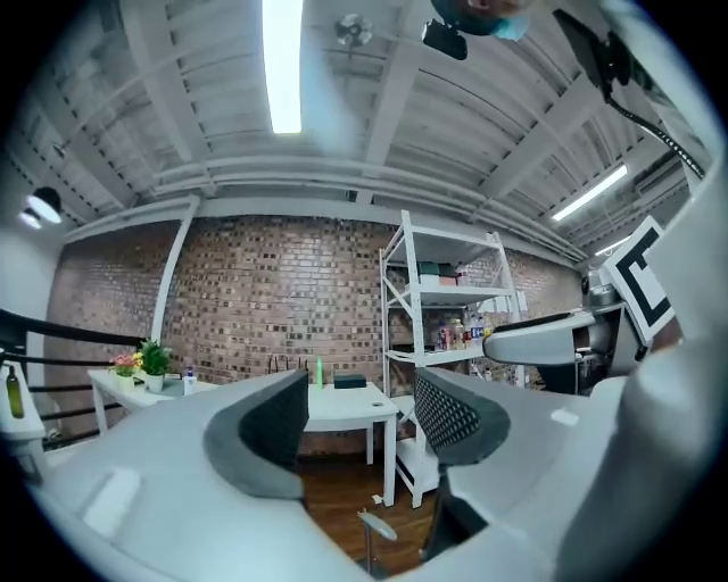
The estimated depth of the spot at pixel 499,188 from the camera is 150 cm.
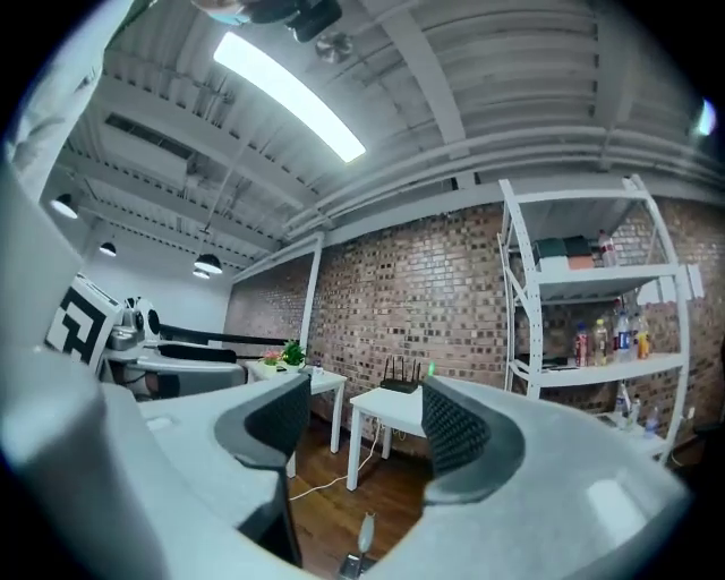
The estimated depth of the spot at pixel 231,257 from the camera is 407 cm.
